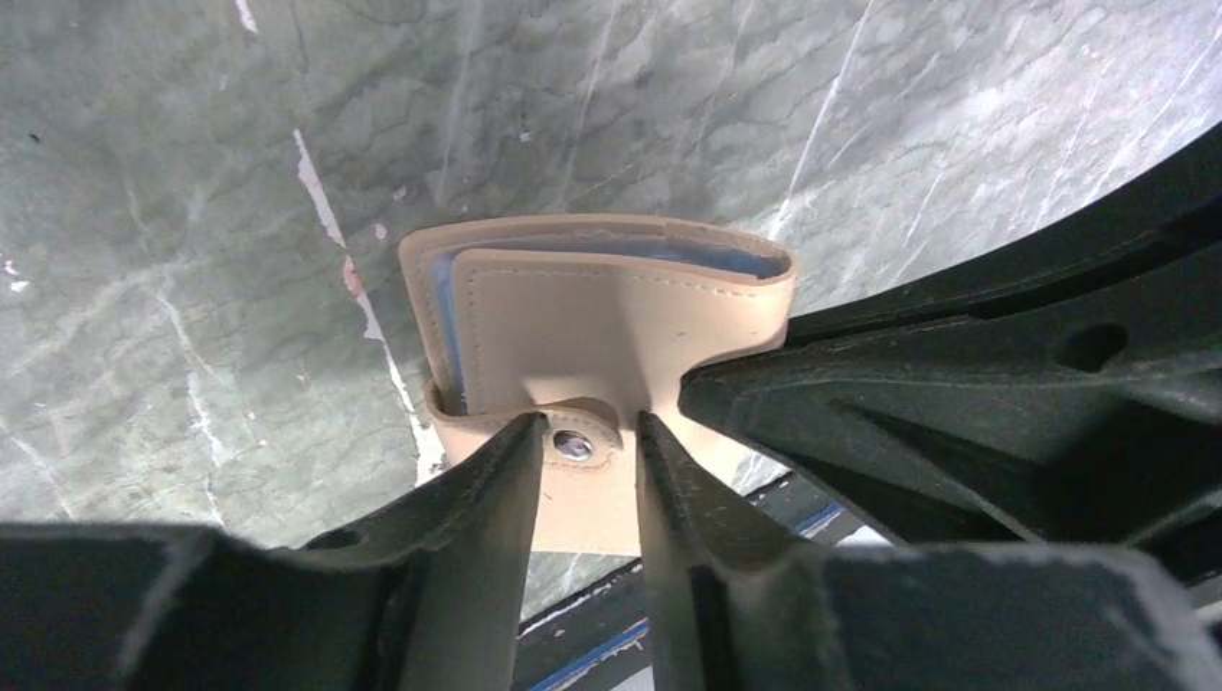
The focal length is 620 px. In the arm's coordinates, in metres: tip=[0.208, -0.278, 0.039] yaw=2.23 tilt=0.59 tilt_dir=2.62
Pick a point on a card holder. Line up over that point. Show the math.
Card holder: at (574, 308)
Where the gripper would land: (583, 422)
Error right in the image ≈ -0.002 m
Error up in the image ≈ 0.035 m
Image right, in the arm's axes = (cos(yaw), sin(yaw)) = (cos(2.23), sin(2.23)) = (-0.612, 0.790)
Image up, in the arm's axes = (-sin(yaw), cos(yaw)) = (-0.790, -0.612)
Move = error right × image right + error up × image up = -0.002 × (-0.612, 0.790) + 0.035 × (-0.790, -0.612) = (-0.026, -0.023) m
New position = tip + move = (0.208, -0.278) + (-0.026, -0.023) = (0.182, -0.301) m
Distance to move = √((-0.026)² + (-0.023)²) = 0.035 m
Lined up before the move (within 0.02 m)? 0.035 ≥ 0.02, so no
